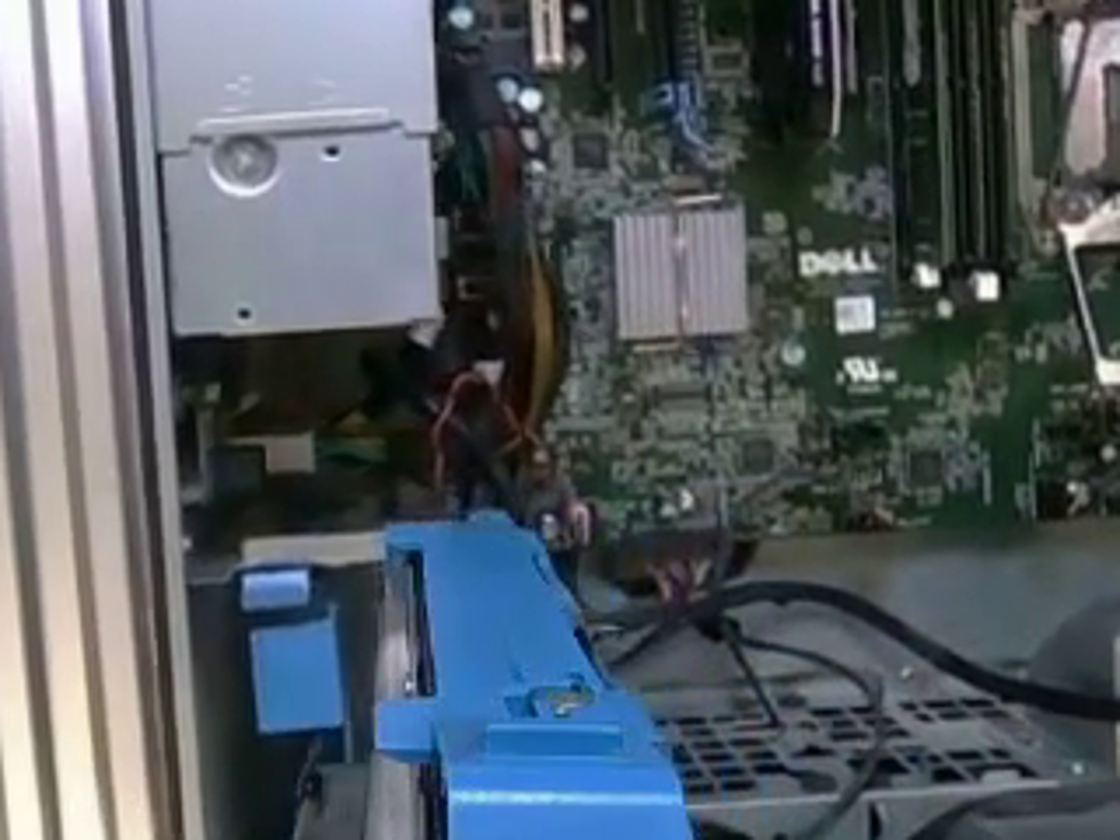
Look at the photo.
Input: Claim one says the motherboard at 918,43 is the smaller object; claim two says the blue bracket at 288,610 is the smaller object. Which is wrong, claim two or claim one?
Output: claim one
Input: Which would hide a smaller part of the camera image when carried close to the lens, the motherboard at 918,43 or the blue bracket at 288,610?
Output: the blue bracket
